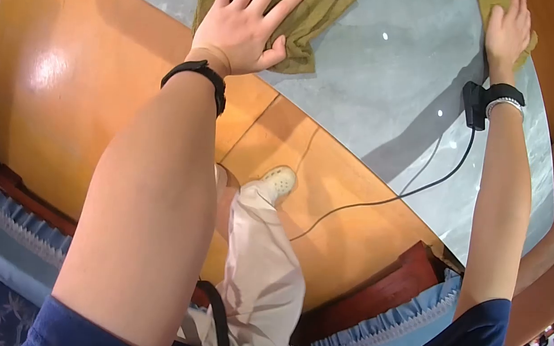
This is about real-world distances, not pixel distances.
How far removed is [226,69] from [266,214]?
64.5cm

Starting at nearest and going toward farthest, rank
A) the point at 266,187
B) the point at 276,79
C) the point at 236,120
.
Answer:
the point at 276,79, the point at 236,120, the point at 266,187

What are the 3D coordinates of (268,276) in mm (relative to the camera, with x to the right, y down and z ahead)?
(-19, 257, 656)

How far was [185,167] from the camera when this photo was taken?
0.415 feet

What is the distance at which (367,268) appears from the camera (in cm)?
143.6

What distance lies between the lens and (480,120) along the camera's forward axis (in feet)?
1.045

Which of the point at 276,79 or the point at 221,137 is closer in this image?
the point at 276,79

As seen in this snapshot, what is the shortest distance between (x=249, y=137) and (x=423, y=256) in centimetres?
110.5

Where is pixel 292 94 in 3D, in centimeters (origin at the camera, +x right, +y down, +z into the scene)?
(2.1, -10.4, 35.7)

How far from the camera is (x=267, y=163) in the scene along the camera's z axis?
0.973 meters

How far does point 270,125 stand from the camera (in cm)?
87.9

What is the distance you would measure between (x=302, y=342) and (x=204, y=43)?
170.7cm

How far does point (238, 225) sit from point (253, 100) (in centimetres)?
39.6

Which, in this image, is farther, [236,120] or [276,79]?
[236,120]

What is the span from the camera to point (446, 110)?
0.377 m

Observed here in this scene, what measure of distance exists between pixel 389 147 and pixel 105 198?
40.9 centimetres

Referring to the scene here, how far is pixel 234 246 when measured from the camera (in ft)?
2.734

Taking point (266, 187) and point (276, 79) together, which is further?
point (266, 187)

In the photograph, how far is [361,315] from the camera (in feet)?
4.506

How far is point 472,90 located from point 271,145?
2.237 ft

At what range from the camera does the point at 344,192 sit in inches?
42.31

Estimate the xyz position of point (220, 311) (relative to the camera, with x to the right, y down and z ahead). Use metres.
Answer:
(-0.110, 0.282, 0.501)

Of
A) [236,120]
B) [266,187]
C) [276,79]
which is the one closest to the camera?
[276,79]
